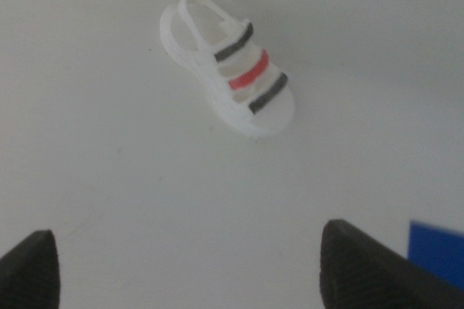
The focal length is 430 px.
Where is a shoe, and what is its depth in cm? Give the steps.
Location: (230, 63)
Opposite edges: (179, 0), (282, 127)
Span in pixels = √((282 - 179)² + (127 - 0)²) = 164 px
Actual span ≈ 12.6 cm
Distance = focal length × actual span / span in pixels = 430 × 12.6 / 164 = 33.0 cm
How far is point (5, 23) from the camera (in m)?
0.337
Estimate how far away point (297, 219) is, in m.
0.324
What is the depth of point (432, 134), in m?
0.358
